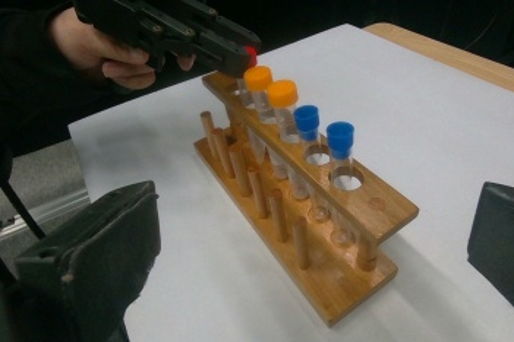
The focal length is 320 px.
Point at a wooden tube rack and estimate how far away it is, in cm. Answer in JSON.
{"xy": [339, 274], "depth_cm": 23.8}
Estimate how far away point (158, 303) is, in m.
0.25
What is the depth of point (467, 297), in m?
0.23
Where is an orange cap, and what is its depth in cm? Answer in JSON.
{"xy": [281, 91], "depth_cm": 21.6}
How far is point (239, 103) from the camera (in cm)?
28.5
